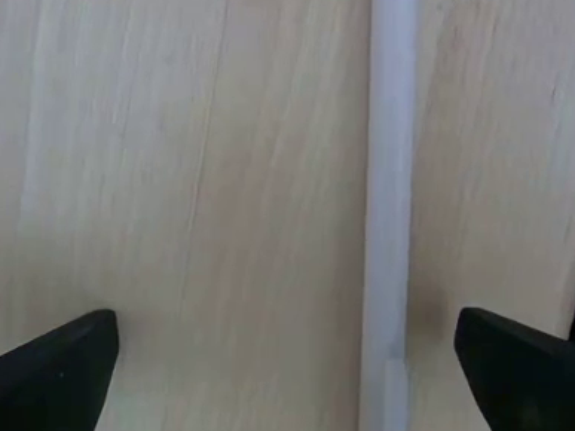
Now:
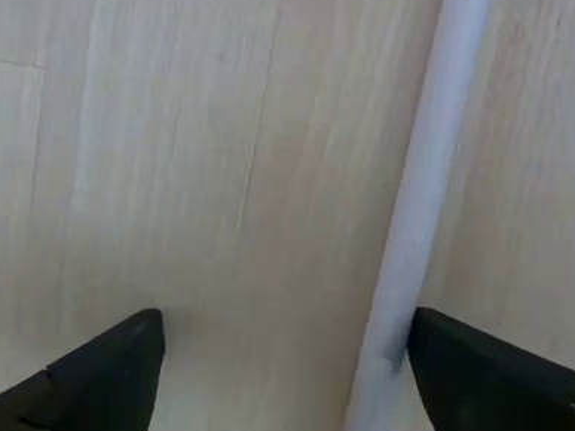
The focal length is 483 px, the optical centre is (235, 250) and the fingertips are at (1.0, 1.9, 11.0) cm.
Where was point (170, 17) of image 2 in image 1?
[117, 19]
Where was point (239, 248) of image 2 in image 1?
[192, 250]
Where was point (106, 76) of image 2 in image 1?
[53, 76]
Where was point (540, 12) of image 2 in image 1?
[477, 19]
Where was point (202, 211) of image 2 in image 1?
[154, 212]
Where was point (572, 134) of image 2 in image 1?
[510, 138]
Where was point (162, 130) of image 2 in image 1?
[112, 130]
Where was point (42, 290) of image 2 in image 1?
out of view
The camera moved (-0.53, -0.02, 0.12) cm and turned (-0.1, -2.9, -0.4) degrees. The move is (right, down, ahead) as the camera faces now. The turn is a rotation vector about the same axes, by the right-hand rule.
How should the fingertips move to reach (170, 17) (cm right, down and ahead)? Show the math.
Same point in image 1: (117, 19)
Lens distortion: small
Corrected for the turn = (117, 19) rotated by (0.1, 2.9, 0.4) degrees = (144, 20)
Disparity in x = 144 − 170 = -26 px
Pixels from centre = 144 − 235 = -91 px
Depth = (focal length × move right − pixels from centre × move ahead) ÷ disparity = (483 × (-0.53) − (-91) × 0.12) ÷ (-26) = (-255.99 − (-10.92)) ÷ (-26) = -245.07 ÷ (-26) = 9.4 cm
Right of the camera = (x − centre x) × depth ÷ focal length = (170 − 235) × 9.4 ÷ 483 = -1.3 cm
Down from the camera = (y − centre y) × depth ÷ focal length = (17 − 250) × 9.4 ÷ 483 = -4.5 cm
From the fingertips = (right, down, depth) − fingertips = (-1.3, -4.5, 9.4) − (1.0, 1.9, 11.0) = (-2.3, -6.4, -1.6) cm
Is that point where the fingertips would close? no
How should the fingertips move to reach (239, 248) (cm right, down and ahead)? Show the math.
Same point in image 1: (192, 250)
Lens distortion: small
Corrected for the turn = (192, 250) rotated by (0.1, 2.9, 0.4) degrees = (217, 249)
Disparity in x = 217 − 239 = -22 px
Pixels from centre = 217 − 235 = -18 px
Depth = (focal length × move right − pixels from centre × move ahead) ÷ disparity = (483 × (-0.53) − (-18) × 0.12) ÷ (-22) = (-255.99 − (-2.16)) ÷ (-22) = -253.83 ÷ (-22) = 11.5 cm
Right of the camera = (x − centre x) × depth ÷ focal length = (239 − 235) × 11.5 ÷ 483 = 0.1 cm
Down from the camera = (y − centre y) × depth ÷ focal length = (248 − 250) × 11.5 ÷ 483 = 0.0 cm
From the fingertips = (right, down, depth) − fingertips = (0.1, 0.0, 11.5) − (1.0, 1.9, 11.0) = (-0.9, -1.9, 0.5) cm
Is that point where the fingertips would close? maybe
